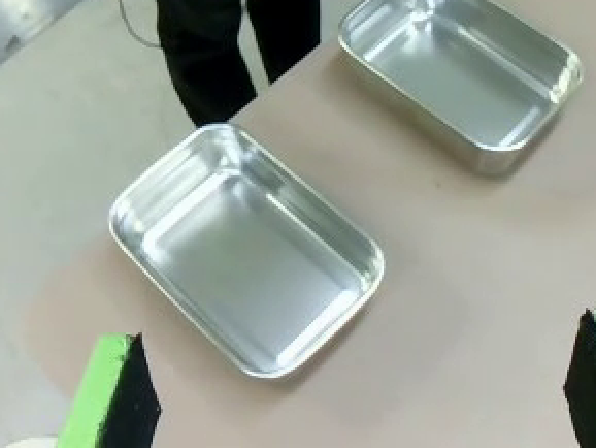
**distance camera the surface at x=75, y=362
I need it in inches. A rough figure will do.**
That's 21in.

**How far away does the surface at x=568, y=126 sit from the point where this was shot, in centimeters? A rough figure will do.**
60cm from the camera.

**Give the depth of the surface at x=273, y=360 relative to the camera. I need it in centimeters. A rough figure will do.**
Roughly 54cm.

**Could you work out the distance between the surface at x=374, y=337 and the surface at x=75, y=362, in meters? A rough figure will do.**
Close to 0.22m.

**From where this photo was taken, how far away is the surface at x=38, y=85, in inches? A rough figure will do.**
About 70in from the camera.

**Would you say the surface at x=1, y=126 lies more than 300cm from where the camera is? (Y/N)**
N

